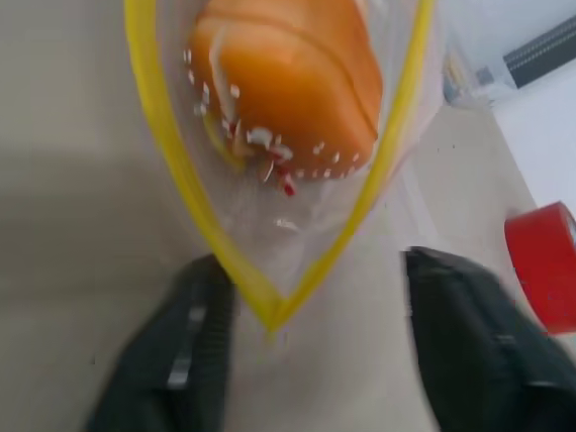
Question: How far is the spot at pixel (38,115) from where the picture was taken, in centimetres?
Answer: 8.4 cm

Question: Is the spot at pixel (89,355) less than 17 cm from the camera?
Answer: yes

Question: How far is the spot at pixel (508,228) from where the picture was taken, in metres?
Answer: 0.338 m

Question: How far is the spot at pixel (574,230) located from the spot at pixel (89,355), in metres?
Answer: 0.383 m

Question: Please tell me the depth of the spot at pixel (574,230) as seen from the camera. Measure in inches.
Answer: 13.2 in

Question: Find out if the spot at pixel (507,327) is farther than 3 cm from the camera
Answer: yes

